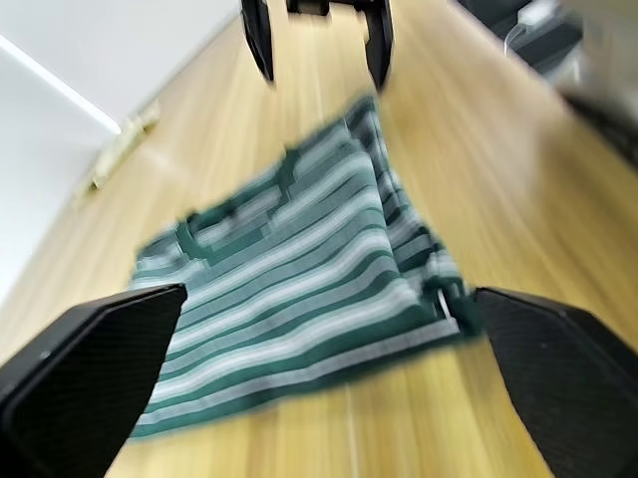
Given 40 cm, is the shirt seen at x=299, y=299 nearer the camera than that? Yes.
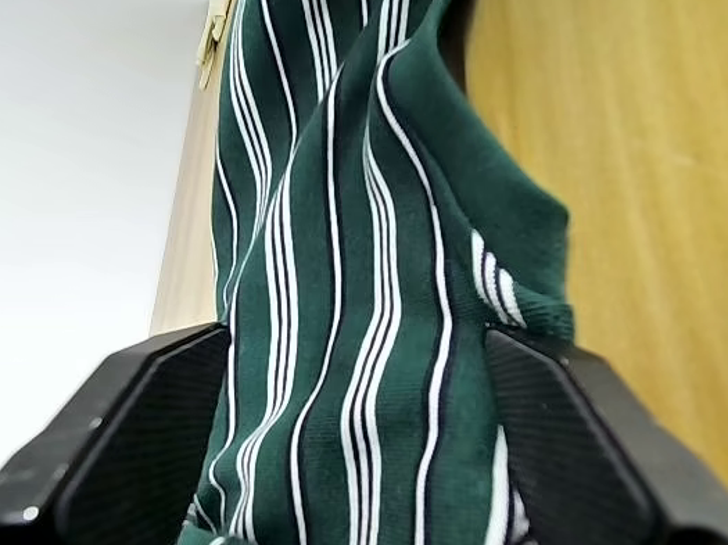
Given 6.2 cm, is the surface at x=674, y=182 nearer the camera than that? No.
